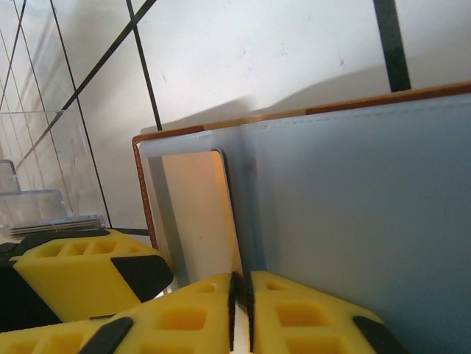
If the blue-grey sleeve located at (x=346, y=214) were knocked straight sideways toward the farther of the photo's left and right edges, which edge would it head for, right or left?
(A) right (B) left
B
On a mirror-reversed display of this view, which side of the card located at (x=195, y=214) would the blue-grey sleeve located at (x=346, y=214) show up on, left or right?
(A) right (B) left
B
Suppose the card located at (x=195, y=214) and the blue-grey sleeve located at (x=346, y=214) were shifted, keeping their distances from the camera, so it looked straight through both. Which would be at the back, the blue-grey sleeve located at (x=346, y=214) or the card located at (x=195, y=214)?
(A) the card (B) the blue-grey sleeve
A
